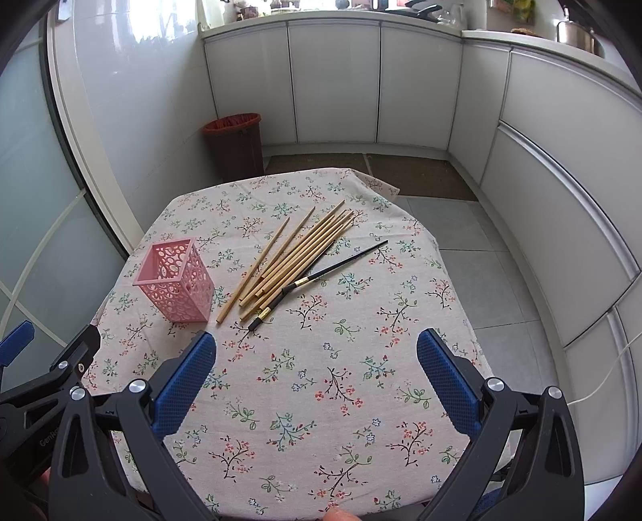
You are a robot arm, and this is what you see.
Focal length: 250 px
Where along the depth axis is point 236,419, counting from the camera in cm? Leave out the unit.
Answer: 23.9
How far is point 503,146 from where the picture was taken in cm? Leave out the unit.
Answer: 62.4
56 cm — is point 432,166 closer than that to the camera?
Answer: No
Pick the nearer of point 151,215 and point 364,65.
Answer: point 151,215
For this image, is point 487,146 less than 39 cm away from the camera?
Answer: No
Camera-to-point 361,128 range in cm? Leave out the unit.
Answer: 107.2
